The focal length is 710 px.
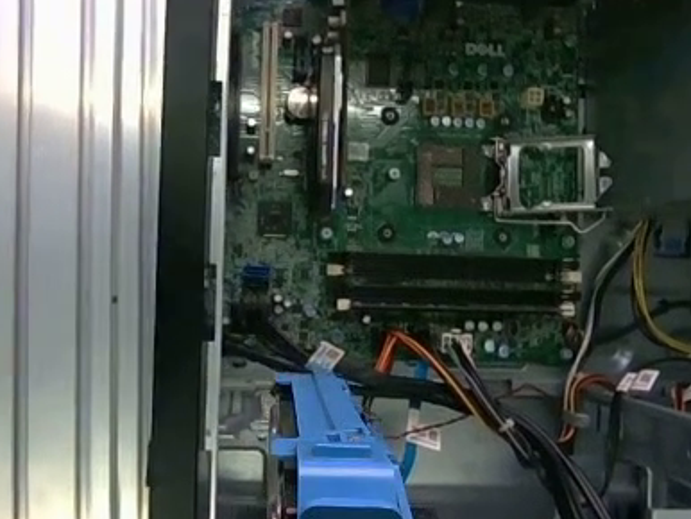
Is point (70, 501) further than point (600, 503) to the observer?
Yes

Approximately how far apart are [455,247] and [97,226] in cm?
22.9

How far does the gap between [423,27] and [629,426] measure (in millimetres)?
269

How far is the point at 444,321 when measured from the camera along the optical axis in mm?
447

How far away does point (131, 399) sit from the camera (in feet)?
1.46

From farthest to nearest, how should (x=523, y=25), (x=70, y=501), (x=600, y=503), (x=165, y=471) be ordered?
(x=523, y=25), (x=70, y=501), (x=600, y=503), (x=165, y=471)

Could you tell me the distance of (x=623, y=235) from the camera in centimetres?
47.6

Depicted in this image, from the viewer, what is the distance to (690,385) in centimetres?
42.8

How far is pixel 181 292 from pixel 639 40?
30.6cm

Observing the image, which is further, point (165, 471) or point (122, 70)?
point (122, 70)

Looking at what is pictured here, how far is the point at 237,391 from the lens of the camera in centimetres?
43.6

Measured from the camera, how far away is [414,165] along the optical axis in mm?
457

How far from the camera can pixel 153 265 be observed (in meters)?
0.45

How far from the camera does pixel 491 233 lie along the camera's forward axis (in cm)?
46.2

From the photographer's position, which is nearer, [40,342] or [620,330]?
[40,342]

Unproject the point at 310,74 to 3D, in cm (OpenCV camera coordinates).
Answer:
(-2.2, -11.5, 44.3)

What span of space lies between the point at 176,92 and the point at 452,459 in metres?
0.30

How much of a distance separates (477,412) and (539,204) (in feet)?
0.46

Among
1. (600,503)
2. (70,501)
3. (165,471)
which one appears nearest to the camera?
(165,471)

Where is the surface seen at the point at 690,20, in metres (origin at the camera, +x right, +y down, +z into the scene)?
(0.174, -0.121, 0.374)

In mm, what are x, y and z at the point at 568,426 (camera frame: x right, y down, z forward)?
(135, 102, 442)

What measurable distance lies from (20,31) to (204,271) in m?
0.27

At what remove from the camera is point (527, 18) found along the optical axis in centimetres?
47.3
